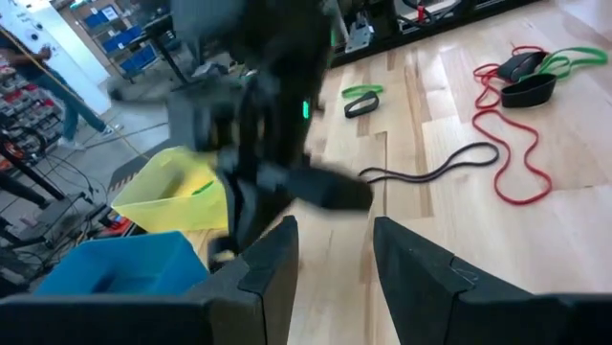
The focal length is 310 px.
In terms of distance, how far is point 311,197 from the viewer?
7.46 inches

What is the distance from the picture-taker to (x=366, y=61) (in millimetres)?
607

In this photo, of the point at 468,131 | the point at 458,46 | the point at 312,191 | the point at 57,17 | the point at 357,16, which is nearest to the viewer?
the point at 312,191

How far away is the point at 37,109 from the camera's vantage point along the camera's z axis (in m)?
4.914

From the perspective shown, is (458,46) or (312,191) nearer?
(312,191)

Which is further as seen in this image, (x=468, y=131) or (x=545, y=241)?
(x=468, y=131)

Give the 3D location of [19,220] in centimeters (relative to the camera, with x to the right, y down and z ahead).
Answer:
(-272.0, 42.8, 288.3)

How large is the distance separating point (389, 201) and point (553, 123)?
0.590 feet

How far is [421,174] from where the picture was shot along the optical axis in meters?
0.327

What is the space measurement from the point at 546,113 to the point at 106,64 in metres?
6.299

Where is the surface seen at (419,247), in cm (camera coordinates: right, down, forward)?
(2.8, 1.9, 8.0)

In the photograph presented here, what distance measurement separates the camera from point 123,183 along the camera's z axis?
2967 mm

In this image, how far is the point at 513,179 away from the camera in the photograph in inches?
10.88

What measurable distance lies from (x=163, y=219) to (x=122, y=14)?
19.286 feet

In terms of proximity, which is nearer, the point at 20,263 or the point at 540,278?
the point at 540,278

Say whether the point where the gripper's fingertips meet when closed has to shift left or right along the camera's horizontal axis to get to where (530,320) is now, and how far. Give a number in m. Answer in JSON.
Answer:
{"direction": "right", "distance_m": 0.019}

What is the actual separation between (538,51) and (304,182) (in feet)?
1.194

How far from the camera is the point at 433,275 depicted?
6.5 cm

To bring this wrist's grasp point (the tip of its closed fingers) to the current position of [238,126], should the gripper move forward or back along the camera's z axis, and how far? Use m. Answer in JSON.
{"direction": "forward", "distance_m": 0.089}

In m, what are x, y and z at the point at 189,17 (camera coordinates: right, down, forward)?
(-0.067, -0.089, 0.173)

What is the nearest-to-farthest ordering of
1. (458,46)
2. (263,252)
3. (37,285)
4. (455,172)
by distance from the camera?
1. (263,252)
2. (455,172)
3. (458,46)
4. (37,285)

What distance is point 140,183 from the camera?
464 mm

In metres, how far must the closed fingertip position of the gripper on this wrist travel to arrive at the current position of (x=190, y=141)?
0.128

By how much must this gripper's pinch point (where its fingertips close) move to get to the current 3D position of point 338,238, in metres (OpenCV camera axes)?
(0.019, 0.043, 0.198)

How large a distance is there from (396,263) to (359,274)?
0.636 ft

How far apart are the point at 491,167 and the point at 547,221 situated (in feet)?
0.247

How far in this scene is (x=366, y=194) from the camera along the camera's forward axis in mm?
212
